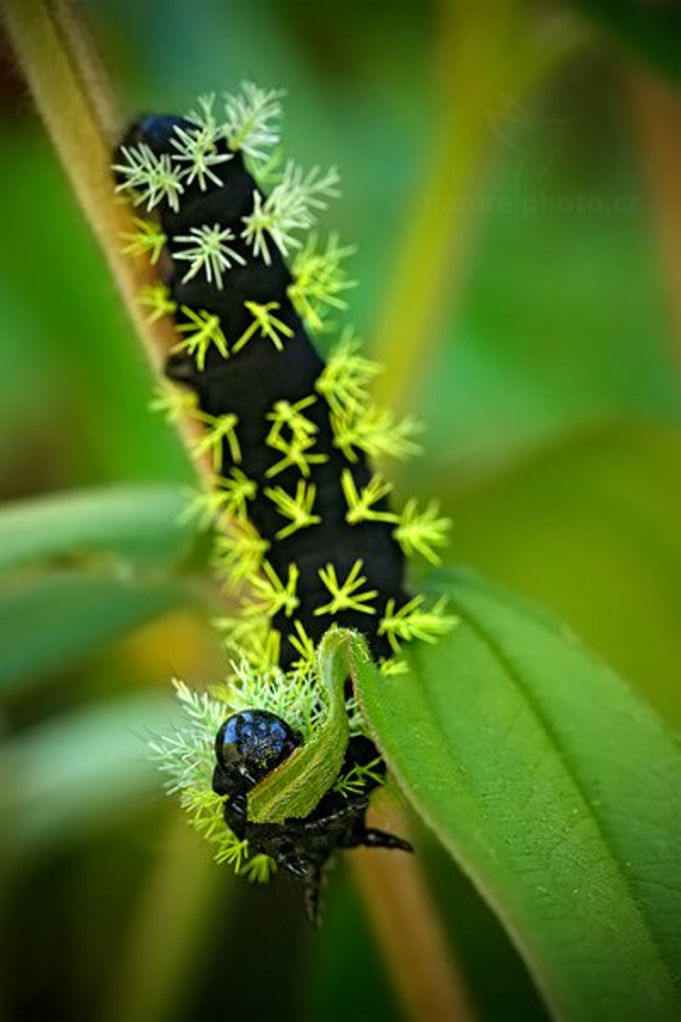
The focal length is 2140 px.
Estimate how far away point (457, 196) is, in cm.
14.9
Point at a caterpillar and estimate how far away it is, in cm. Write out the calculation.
Pixel: (278, 465)
Edges: (230, 97), (312, 915)
Apparent size = √((312 - 230)² + (915 - 97)²) = 822 px
Real size ≈ 4.5 cm
Depth = focal length × real size / apparent size = 2140 × 4.5 / 822 = 11.7 cm
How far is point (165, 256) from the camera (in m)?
0.116
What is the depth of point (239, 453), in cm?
11.9
